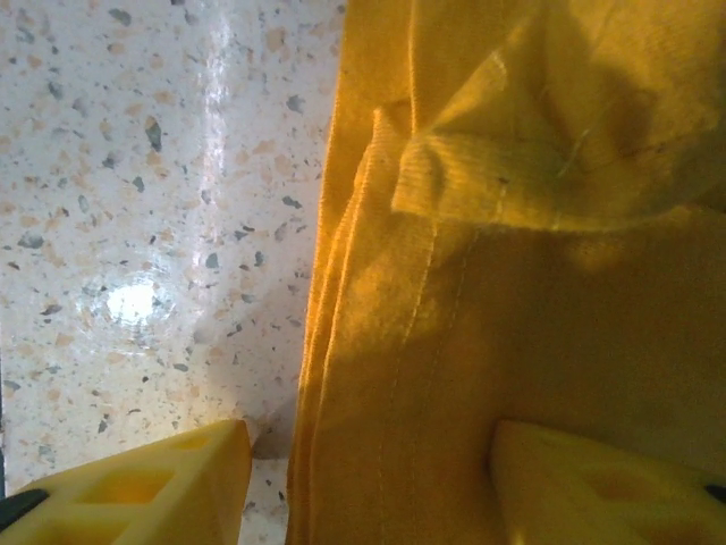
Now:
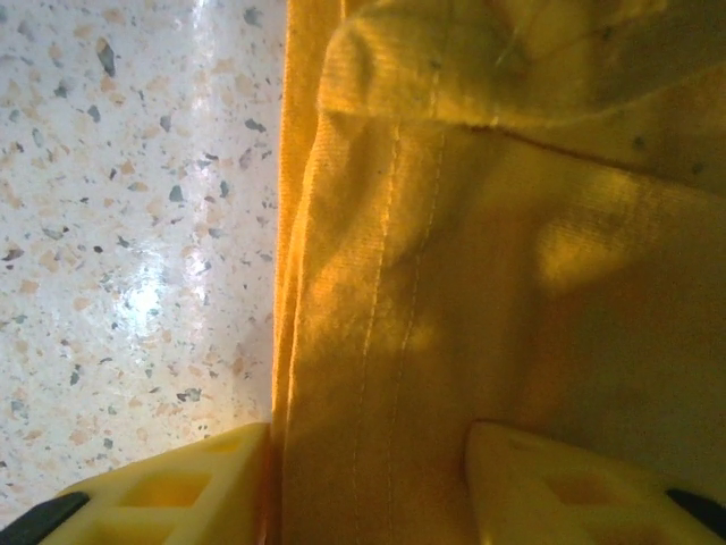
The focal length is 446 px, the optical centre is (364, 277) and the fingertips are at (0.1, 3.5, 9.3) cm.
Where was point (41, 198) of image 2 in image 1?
[82, 258]
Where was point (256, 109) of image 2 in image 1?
[294, 187]
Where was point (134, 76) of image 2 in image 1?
[179, 152]
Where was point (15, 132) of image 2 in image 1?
[62, 197]
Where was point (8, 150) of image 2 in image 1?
[54, 214]
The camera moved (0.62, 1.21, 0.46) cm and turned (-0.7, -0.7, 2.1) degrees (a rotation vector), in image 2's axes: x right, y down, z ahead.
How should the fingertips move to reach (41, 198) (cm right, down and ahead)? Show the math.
Match in image 1: (82, 258)
Lens distortion: small
With the camera's turn undone = (82, 258) rotated by (0.7, 0.7, -2.1) degrees = (89, 263)
Parallax in y = 263 - 198 = 65 px
Pixels from centre = 263 - 277 = -14 px
Depth = (focal length * move down - pixels from centre * move ahead) / parallax = (446 * 1.21 - (-14) * 0.46) / 65 = (539.66 - (-6.44)) / 65 = 546.1 / 65 = 8.4 cm
Right of the camera = (x - centre x) * depth / focal length = (41 - 364) * 8.4 / 446 = -6.1 cm
Down from the camera = (y - centre y) * depth / focal length = (198 - 277) * 8.4 / 446 = -1.5 cm
From the fingertips = (right, down, depth) - fingertips = (-6.1, -1.5, 8.4) - (0.1, 3.5, 9.3) = (-6.2, -5.0, -0.9) cm
Between the fingers? no
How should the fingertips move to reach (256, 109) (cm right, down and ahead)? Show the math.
Match in image 1: (294, 187)
Lens distortion: small
With the camera's turn undone = (294, 187) rotated by (0.7, 0.7, -2.1) degrees = (296, 184)
Parallax in y = 184 - 109 = 75 px
Pixels from centre = 184 - 277 = -93 px
Depth = (focal length * move down - pixels from centre * move ahead) / parallax = (446 * 1.21 - (-93) * 0.46) / 75 = (539.66 - (-42.78)) / 75 = 582.44 / 75 = 7.8 cm
Right of the camera = (x - centre x) * depth / focal length = (256 - 364) * 7.8 / 446 = -1.9 cm
Down from the camera = (y - centre y) * depth / focal length = (109 - 277) * 7.8 / 446 = -2.9 cm
From the fingertips = (right, down, depth) - fingertips = (-1.9, -2.9, 7.8) - (0.1, 3.5, 9.3) = (-2.0, -6.4, -1.5) cm
Between the fingers? no
